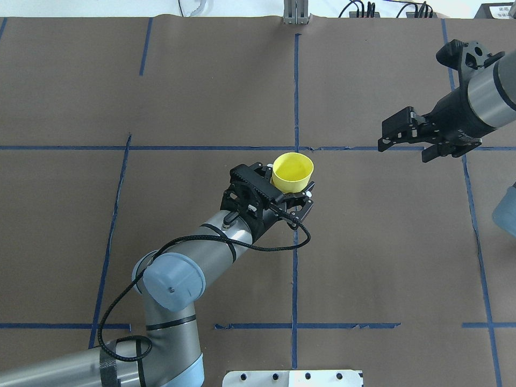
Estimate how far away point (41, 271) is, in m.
0.79
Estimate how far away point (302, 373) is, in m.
0.71
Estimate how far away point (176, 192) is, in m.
0.85
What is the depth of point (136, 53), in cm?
98.8
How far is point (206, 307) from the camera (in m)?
0.77
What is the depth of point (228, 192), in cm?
55.6
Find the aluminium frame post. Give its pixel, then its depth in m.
(295, 12), 0.992 m
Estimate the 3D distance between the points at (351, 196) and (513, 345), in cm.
44.0
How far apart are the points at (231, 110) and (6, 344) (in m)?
0.67
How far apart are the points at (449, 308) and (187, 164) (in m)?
0.66
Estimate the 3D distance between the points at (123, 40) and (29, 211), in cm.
50.0
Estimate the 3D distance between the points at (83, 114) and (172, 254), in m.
0.63
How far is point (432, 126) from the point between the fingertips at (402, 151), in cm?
10.9
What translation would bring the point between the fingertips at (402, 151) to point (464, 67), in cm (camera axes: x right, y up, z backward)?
4.5, 9.5, 14.2
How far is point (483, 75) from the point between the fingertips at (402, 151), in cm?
20.3
